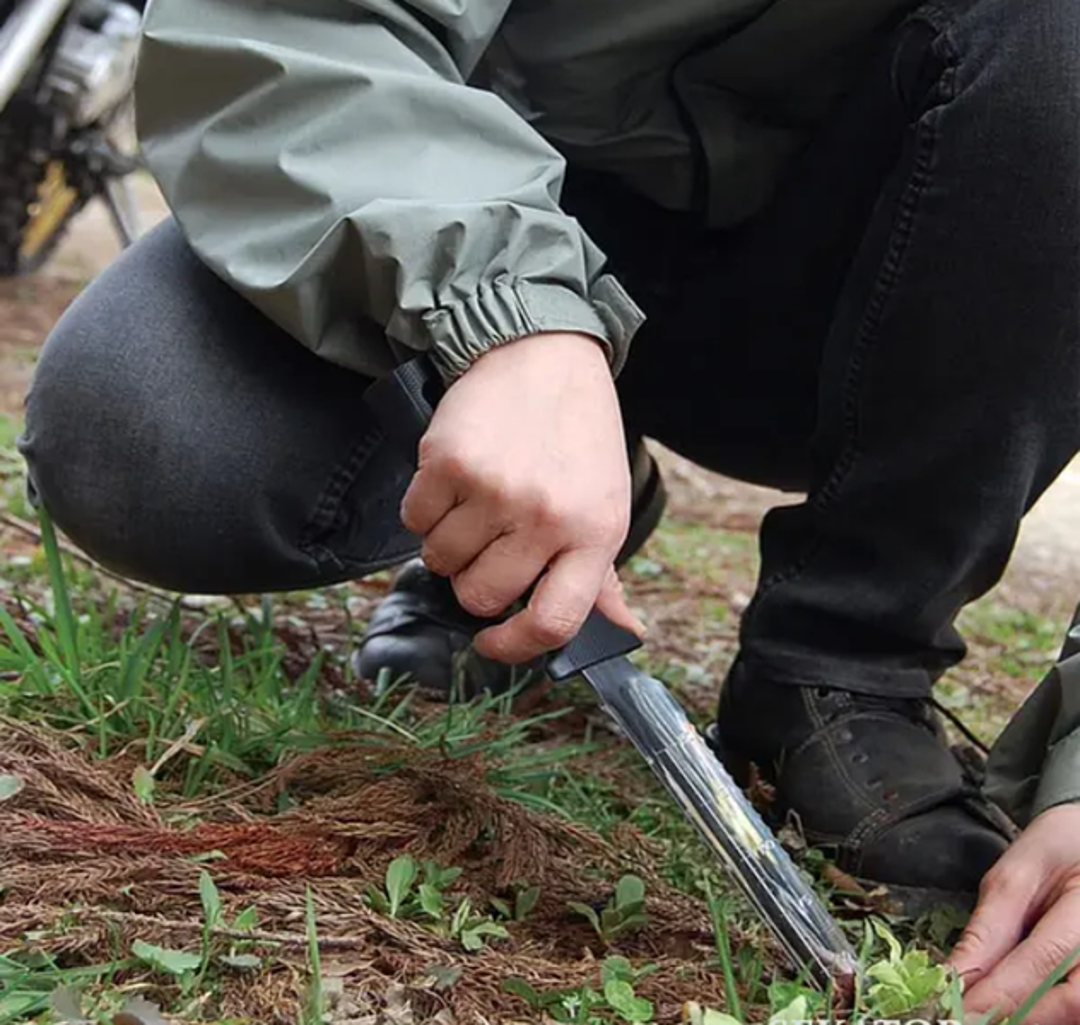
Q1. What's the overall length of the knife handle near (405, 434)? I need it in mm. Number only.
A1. 147

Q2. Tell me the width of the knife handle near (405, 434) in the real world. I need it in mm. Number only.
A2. 34

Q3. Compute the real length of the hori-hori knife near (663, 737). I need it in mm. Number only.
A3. 303

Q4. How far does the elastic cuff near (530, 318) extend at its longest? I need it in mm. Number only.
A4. 84

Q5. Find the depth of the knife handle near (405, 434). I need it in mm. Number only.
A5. 973

